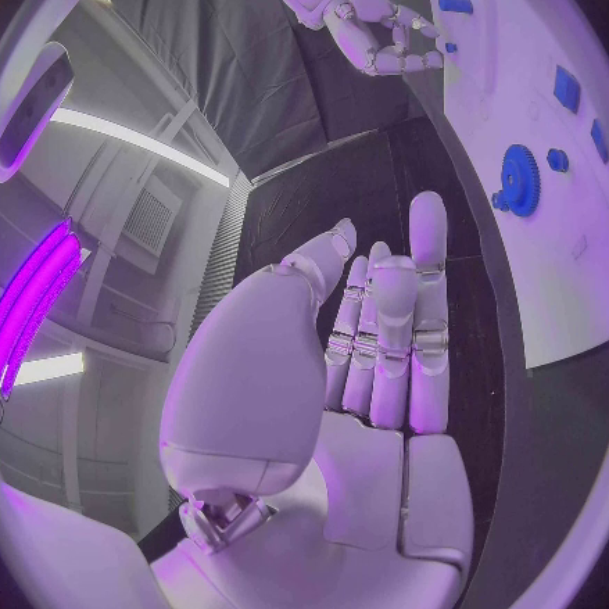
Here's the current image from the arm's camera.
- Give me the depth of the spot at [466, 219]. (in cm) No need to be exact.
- Maybe 62cm.
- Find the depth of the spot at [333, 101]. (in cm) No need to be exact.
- That's 91cm.
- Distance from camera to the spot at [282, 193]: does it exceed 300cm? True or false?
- false
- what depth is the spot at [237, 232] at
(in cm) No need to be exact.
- About 137cm from the camera.
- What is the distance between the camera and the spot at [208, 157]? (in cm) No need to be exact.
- It's 220cm away.
